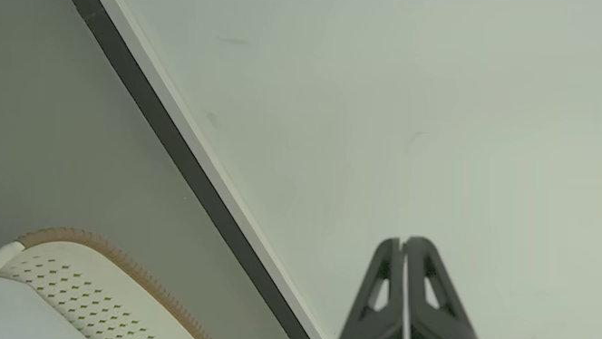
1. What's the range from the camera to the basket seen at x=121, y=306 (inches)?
Around 18.1 in
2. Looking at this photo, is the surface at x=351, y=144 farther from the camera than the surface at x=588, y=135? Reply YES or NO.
YES
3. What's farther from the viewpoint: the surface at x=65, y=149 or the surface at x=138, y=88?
The surface at x=138, y=88
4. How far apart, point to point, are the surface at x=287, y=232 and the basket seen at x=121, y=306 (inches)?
Around 13.0 in
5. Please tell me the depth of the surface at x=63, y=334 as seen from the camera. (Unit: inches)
Around 18.6 in
